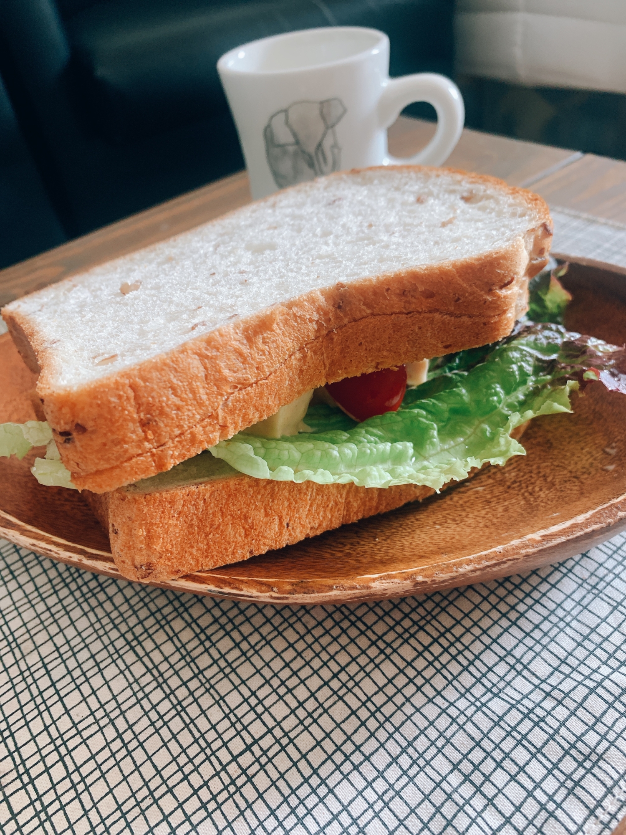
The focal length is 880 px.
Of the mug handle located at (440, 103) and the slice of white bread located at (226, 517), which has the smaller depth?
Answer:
The slice of white bread sits closer.
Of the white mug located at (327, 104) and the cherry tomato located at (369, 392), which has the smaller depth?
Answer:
The cherry tomato sits closer.
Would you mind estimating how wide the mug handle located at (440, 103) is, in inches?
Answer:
Best guess: 1.4 inches.
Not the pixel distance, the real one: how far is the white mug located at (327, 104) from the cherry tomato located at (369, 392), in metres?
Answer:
0.145 metres
